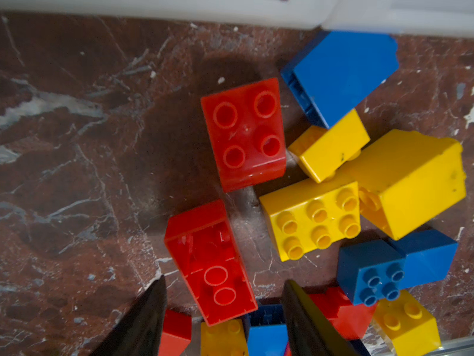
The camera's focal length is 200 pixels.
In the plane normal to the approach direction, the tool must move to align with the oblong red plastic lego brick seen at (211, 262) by six millimetres to the left and four millimetres up.
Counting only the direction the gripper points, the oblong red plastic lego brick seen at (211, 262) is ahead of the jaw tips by fourteen millimetres.
